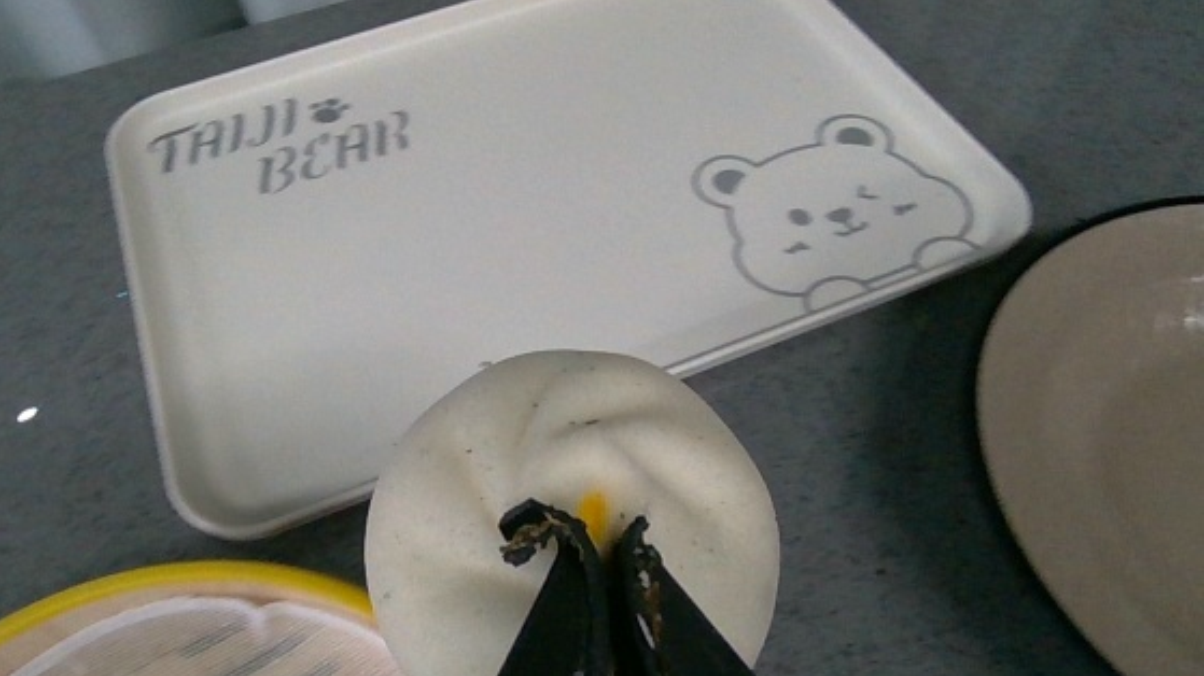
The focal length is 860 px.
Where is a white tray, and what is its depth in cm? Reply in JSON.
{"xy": [593, 156], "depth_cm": 41.5}
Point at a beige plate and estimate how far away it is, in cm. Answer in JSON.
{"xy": [1090, 371], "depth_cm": 30.3}
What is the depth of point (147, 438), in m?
0.34
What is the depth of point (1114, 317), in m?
0.31
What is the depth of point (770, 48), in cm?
45.1
